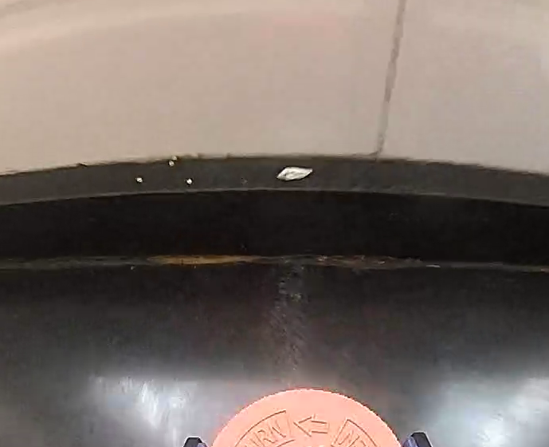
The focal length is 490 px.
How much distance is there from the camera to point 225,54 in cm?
14.8

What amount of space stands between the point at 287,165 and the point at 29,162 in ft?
0.338

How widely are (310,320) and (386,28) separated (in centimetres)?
11.1

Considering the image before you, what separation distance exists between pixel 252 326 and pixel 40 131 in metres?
0.112

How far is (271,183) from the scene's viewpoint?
177 mm

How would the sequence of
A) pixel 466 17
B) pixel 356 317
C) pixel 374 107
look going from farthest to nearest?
1. pixel 356 317
2. pixel 374 107
3. pixel 466 17

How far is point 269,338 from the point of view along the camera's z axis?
18.2cm

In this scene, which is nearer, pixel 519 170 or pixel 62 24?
pixel 62 24

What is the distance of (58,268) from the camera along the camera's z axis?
20.6 cm

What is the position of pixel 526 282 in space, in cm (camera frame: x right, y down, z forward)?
(11.1, 2.2, 19.5)

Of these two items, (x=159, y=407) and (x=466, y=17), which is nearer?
(x=466, y=17)

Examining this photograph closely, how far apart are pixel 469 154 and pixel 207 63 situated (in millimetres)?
100

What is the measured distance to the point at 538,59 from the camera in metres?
0.139

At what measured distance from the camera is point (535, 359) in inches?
6.73

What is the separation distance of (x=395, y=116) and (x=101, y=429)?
0.153m

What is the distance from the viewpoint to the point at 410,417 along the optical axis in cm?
15.9

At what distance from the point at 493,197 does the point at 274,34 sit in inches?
3.95

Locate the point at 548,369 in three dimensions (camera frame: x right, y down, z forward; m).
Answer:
(0.111, 0.055, 0.168)

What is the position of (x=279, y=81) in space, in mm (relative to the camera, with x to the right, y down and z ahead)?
(1, -47, 156)

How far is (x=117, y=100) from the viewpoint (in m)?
0.161

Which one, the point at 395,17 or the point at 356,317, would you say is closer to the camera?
the point at 395,17

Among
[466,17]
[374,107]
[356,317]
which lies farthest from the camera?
[356,317]

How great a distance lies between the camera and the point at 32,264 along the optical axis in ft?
0.669
